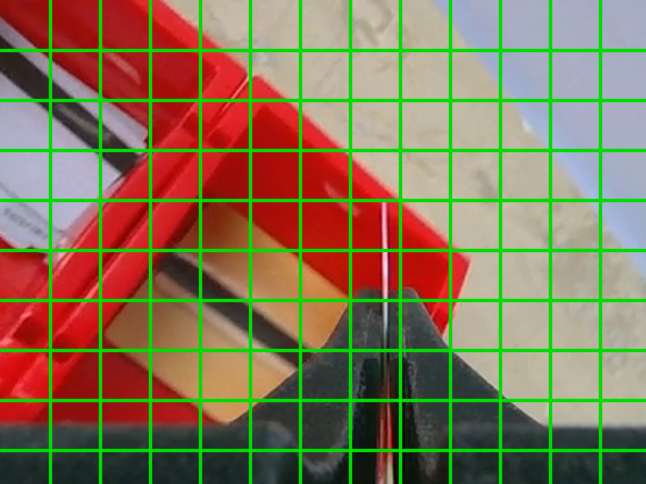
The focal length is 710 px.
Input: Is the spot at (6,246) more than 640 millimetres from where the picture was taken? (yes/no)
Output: no
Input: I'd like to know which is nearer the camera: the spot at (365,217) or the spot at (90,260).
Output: spot at (90,260)
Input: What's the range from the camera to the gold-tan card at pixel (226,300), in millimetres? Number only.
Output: 313
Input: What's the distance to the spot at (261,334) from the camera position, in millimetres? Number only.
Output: 316
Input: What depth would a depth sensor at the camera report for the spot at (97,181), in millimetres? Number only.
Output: 296
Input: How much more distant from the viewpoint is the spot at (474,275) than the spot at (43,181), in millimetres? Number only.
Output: 114
